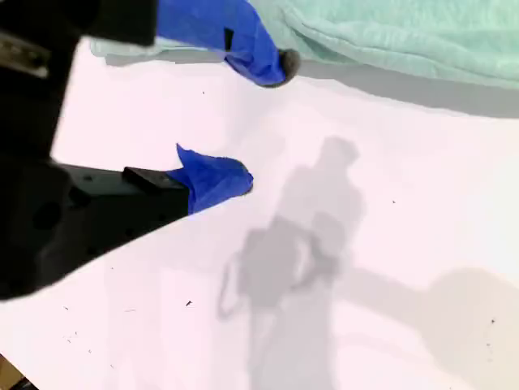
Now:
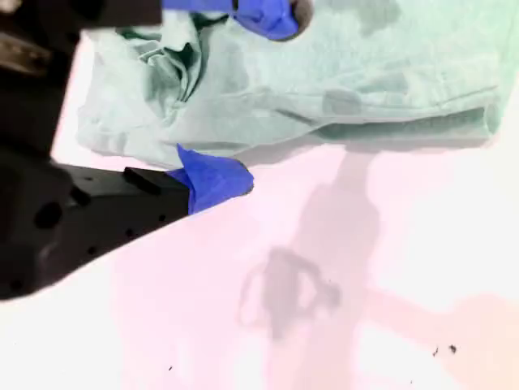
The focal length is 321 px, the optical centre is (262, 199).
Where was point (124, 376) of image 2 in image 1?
[113, 337]
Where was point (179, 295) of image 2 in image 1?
[191, 244]
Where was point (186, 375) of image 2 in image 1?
[189, 339]
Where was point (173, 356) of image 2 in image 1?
[176, 316]
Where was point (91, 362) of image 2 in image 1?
[77, 320]
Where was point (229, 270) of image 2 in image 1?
[260, 213]
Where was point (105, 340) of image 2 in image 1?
[96, 295]
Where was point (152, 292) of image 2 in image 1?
[157, 241]
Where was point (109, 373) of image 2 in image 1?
[97, 333]
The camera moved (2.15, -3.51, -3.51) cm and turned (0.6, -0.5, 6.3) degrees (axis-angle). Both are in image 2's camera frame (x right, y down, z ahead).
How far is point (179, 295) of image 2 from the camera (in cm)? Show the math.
In image 1: (191, 244)
Lens distortion: small
Corrected for the turn = (191, 244) rotated by (-0.6, 0.5, -6.3) degrees = (199, 255)
Parallax in y = 255 − 295 = -40 px
Pixels from centre = 255 − 199 = 56 px
Depth = (focal length × move down − pixels from centre × move ahead) / parallax = (321 × (-3.51) − 56 × (-3.51)) / (-40) = (-1126.71 − (-196.56)) / (-40) = -930.15 / (-40) = 23.3 cm
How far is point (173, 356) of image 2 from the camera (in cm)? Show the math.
In image 1: (176, 316)
Lens distortion: small
Corrected for the turn = (176, 316) rotated by (-0.6, 0.5, -6.3) degrees = (192, 328)
Parallax in y = 328 − 356 = -28 px
Pixels from centre = 328 − 199 = 129 px
Depth = (focal length × move down − pixels from centre × move ahead) / parallax = (321 × (-3.51) − 129 × (-3.51)) / (-28) = (-1126.71 − (-452.79)) / (-28) = -673.92 / (-28) = 24.1 cm
